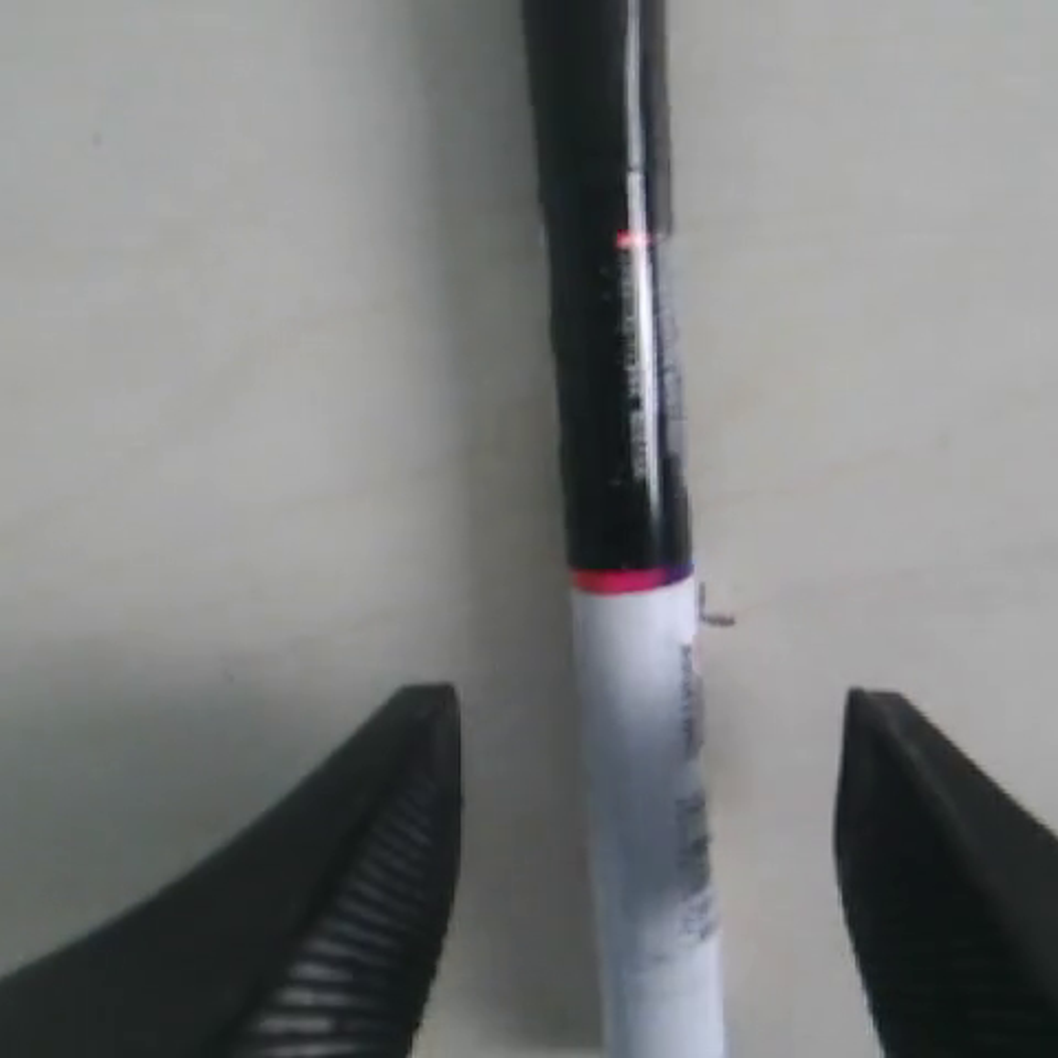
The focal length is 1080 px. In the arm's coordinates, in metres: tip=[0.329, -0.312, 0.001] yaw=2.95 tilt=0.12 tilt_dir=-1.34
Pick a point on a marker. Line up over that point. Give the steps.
Marker: at (631, 662)
Going straight down, the gripper lands at: (663, 769)
Offset right in the picture ≈ -0.003 m
Offset up in the picture ≈ 0.013 m
Picture right, in the arm's axes = (cos(yaw), sin(yaw)) = (cos(2.95), sin(2.95)) = (-0.982, 0.190)
Picture up, in the arm's axes = (-sin(yaw), cos(yaw)) = (-0.190, -0.982)
Move = offset right × picture right + offset up × picture up = -0.003 × (-0.982, 0.190) + 0.013 × (-0.190, -0.982) = (0.000, -0.013) m
Goal = tip + move = (0.329, -0.312) + (0.000, -0.013) = (0.329, -0.325) m
Distance to move = √(0.000² + (-0.013)²) = 0.013 m
Lined up before the move (within 0.02 m)? 0.013 < 0.02, so yes
